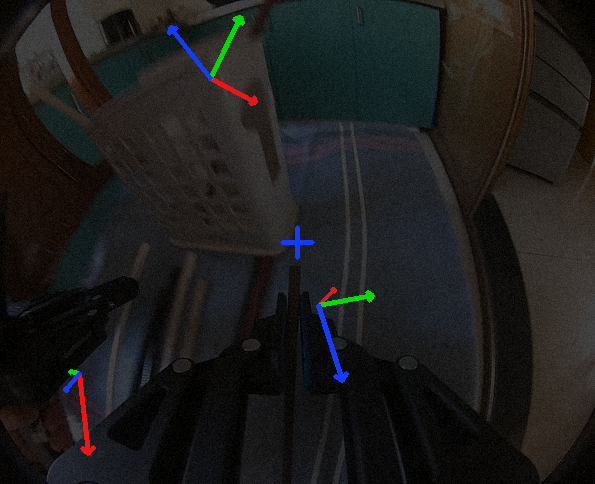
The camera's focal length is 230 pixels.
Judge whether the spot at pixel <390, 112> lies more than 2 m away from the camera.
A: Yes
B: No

B

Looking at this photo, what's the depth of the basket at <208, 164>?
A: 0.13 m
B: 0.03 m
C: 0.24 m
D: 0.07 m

A

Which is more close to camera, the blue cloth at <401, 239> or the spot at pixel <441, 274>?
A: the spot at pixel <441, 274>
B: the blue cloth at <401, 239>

A

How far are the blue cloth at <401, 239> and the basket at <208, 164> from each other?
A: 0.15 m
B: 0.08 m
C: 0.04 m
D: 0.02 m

A

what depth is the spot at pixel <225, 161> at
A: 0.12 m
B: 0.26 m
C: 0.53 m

A

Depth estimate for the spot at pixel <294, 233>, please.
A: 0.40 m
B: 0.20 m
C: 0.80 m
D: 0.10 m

B

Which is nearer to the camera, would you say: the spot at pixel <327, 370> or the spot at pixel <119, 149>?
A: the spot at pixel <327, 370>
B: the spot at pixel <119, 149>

A

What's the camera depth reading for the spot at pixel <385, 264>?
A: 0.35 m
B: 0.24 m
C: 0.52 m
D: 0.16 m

D

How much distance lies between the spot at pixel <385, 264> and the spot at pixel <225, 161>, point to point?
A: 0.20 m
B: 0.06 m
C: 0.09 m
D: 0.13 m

D

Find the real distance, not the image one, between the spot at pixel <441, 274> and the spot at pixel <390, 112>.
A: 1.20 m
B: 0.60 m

A

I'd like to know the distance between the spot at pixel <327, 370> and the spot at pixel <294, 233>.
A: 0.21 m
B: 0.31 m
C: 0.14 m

C

